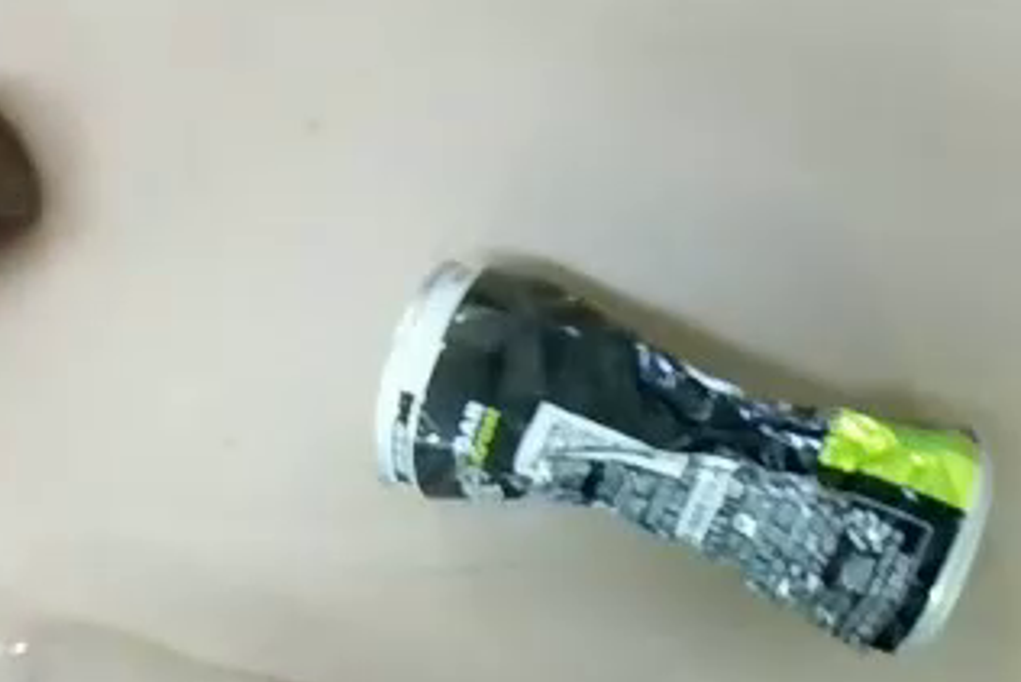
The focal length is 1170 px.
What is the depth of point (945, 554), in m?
0.242
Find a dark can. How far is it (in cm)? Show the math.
Location: (518, 395)
Endpoints: (391, 354), (974, 558)
Apparent size = √((974 − 391)² + (558 − 354)²) = 618 px
Real size ≈ 13.1 cm
Distance = focal length × real size / apparent size = 1170 × 13.1 / 618 = 24.8 cm
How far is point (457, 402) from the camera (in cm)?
23.9
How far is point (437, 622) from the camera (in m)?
0.306
